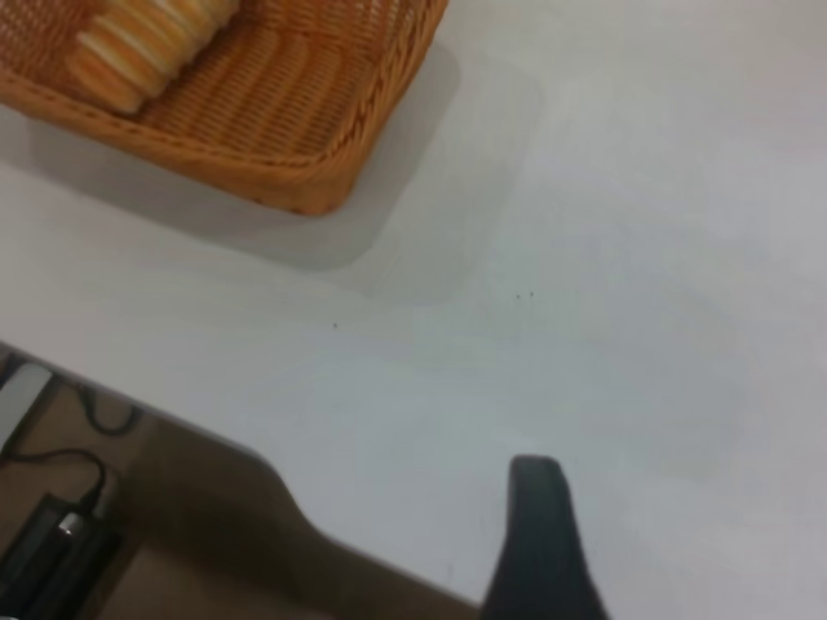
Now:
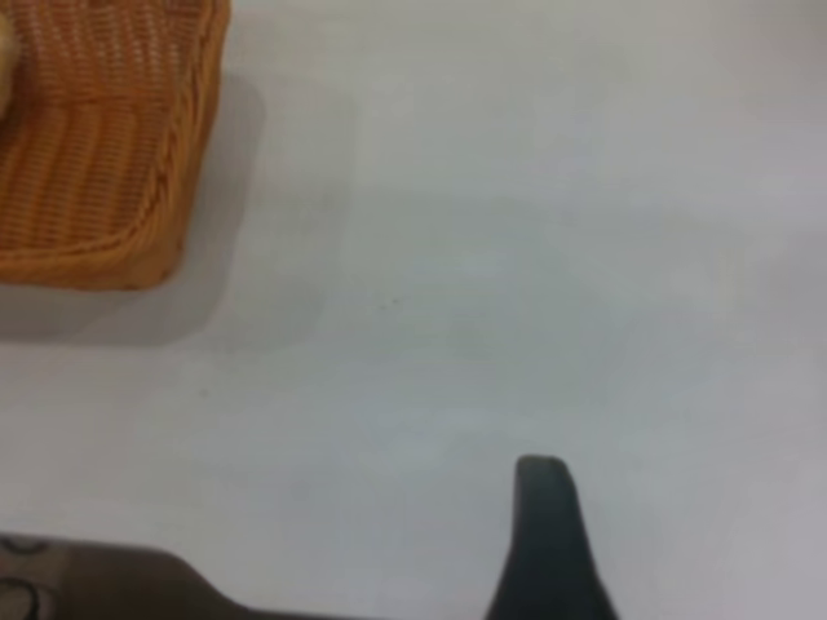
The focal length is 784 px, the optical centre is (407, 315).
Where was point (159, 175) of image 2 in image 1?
[359, 114]
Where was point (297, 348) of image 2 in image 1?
[429, 310]
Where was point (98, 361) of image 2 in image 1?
[249, 269]
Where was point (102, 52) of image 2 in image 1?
out of view
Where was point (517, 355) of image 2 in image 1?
[638, 380]
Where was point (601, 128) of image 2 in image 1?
[786, 185]
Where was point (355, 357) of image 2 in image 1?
[481, 335]
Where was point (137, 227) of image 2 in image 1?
[327, 156]
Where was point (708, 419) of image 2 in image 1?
[815, 499]
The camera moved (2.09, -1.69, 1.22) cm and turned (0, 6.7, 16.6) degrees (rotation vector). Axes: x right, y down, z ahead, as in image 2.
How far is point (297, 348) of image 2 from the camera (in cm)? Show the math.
Same point in image 1: (429, 310)
Lens distortion: small
Corrected for the turn = (429, 310) rotated by (0, -6.7, -16.6) degrees = (336, 317)
Disparity in x = 336 - 297 = 39 px
Pixels from centre = 336 - 407 = -71 px
Depth = (focal length * move right - pixels from centre * move ahead) / disparity = (784 * 2.09 - (-71) * 1.22) / 39 = (1638.56 - (-86.62)) / 39 = 1725.18 / 39 = 44.2 cm
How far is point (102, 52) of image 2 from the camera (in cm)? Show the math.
Same point in image 1: out of view, so can't triangulate
Depth by eye: about 48.5 cm
